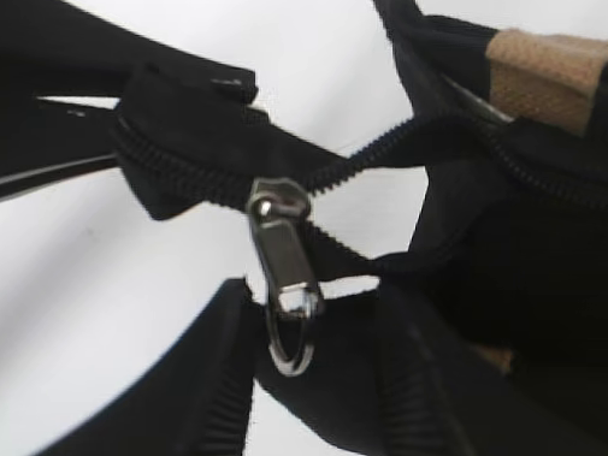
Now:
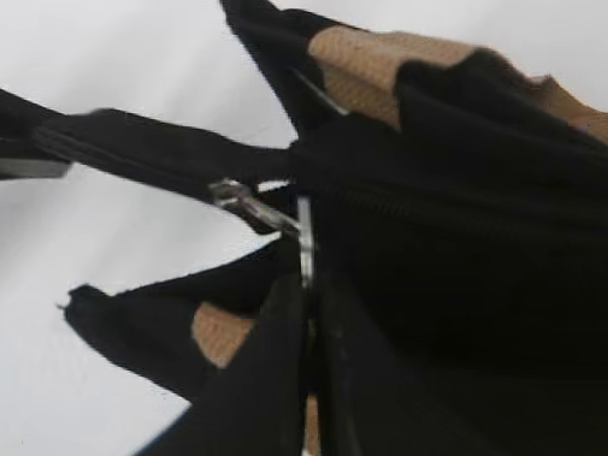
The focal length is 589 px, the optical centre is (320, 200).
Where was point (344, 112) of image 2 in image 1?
[509, 119]
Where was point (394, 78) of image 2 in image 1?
[597, 79]
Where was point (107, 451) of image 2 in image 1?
out of view
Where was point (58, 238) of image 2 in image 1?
[139, 269]
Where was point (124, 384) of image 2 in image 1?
hidden
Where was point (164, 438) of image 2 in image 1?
on the gripper
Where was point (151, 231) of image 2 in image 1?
[234, 260]
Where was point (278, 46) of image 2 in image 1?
[443, 52]
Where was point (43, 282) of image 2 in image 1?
[125, 313]
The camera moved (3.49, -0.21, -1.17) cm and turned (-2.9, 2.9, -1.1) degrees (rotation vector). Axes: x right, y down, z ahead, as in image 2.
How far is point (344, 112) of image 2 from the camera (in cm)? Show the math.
In image 1: (509, 119)
Lens distortion: small
Without the rotation = (509, 119) rotated by (2.9, -2.9, 1.1) degrees = (480, 93)
Parallax in x = 480 - 344 = 136 px
Pixels from centre = 480 - 320 = 160 px
Depth = (focal length * move right - pixels from centre * move ahead) / parallax = (589 * 3.49 - 160 * (-1.17)) / 136 = (2055.61 - (-187.2)) / 136 = 2242.81 / 136 = 16.5 cm
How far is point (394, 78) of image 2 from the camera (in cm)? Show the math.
In image 1: (597, 79)
Lens distortion: small
Without the rotation = (597, 79) rotated by (2.9, -2.9, 1.1) degrees = (567, 56)
Parallax in x = 567 - 394 = 173 px
Pixels from centre = 567 - 320 = 247 px
Depth = (focal length * move right - pixels from centre * move ahead) / parallax = (589 * 3.49 - 247 * (-1.17)) / 173 = (2055.61 - (-288.99)) / 173 = 2344.6 / 173 = 13.6 cm
